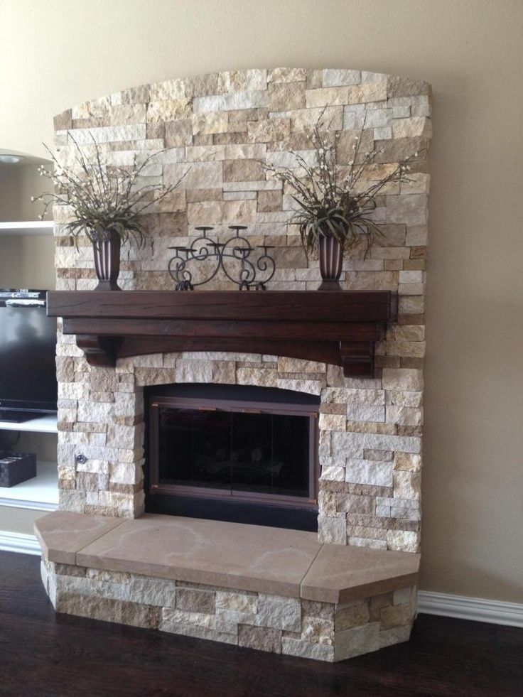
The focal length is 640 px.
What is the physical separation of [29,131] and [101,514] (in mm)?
1861

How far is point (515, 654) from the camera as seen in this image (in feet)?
7.82

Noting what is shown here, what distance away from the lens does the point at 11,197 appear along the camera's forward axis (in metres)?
3.28

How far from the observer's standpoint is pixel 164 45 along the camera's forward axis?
280 centimetres

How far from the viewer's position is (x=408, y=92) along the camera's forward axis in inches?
97.0

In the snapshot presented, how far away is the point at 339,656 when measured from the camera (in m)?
2.32

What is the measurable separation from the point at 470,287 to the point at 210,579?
1.52m

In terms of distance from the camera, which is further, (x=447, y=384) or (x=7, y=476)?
(x=7, y=476)

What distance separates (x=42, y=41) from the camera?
9.78ft

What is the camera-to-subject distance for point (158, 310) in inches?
99.0

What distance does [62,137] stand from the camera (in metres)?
2.90

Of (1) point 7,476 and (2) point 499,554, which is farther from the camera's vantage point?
(1) point 7,476

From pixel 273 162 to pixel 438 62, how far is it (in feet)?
2.44

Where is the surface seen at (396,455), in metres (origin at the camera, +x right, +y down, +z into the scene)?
(0.54, 0.43, 2.56)

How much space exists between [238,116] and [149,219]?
58 centimetres

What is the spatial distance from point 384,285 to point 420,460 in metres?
0.71

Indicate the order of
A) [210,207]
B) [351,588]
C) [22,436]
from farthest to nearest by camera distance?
[22,436], [210,207], [351,588]

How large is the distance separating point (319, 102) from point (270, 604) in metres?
1.96

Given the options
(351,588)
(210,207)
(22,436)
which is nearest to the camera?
(351,588)

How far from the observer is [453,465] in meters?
2.62

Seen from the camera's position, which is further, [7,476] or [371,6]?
[7,476]

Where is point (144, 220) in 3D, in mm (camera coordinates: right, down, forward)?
(-515, -563, 2807)

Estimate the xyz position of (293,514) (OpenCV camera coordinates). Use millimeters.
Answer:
(142, 728, 2801)
